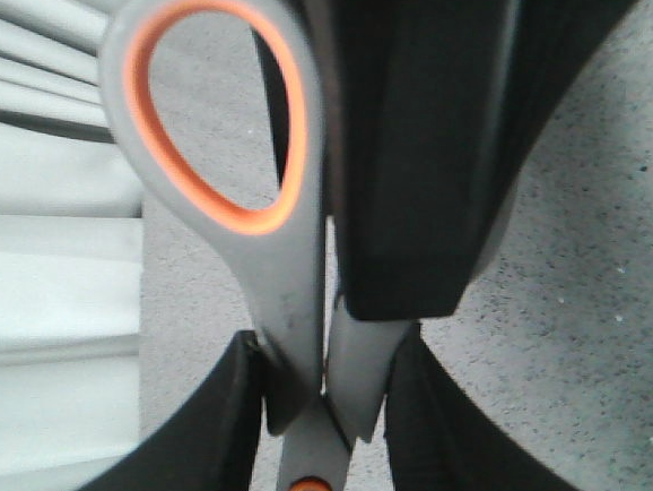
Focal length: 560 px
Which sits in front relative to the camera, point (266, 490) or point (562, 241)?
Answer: point (562, 241)
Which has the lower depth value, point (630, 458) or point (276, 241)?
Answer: point (276, 241)
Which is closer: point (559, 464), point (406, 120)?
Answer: point (406, 120)
